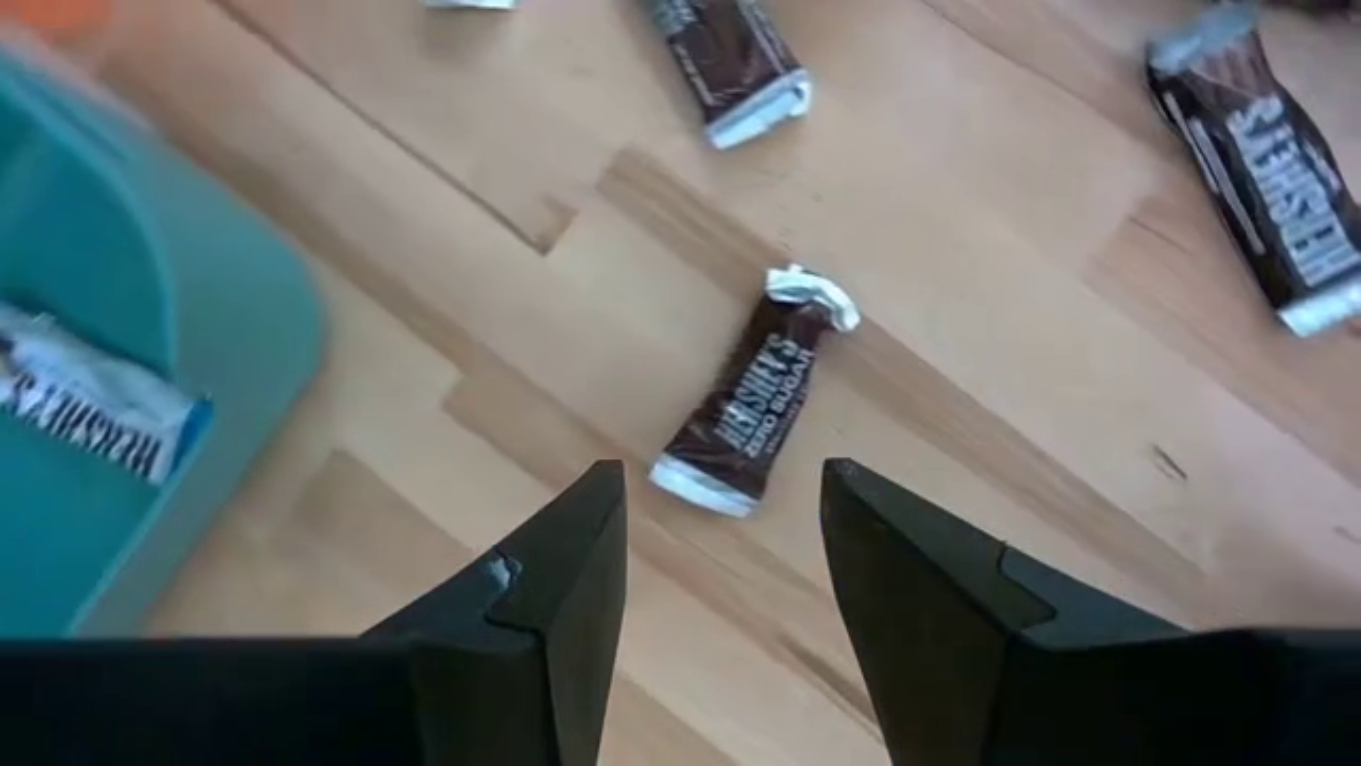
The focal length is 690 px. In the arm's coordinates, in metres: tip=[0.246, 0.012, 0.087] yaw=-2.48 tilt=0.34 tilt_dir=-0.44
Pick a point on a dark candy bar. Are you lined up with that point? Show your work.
Dark candy bar: at (715, 464)
Going straight down, the gripper lands at: (765, 426)
Offset right in the image ≈ -0.014 m
Offset up in the image ≈ -0.012 m
Image right, in the arm's axes = (cos(yaw), sin(yaw)) = (cos(-2.48), sin(-2.48)) = (-0.789, -0.614)
Image up, in the arm's axes = (-sin(yaw), cos(yaw)) = (0.614, -0.789)
Move = offset right × image right + offset up × image up = -0.014 × (-0.789, -0.614) + (-0.012) × (0.614, -0.789) = (0.004, 0.018) m
New position = tip + move = (0.246, 0.012) + (0.004, 0.018) = (0.250, 0.030) m
Length of the move = √(0.004² + 0.018²) = 0.018 m
Lined up (within 0.02 m)? 0.018 < 0.02, so yes
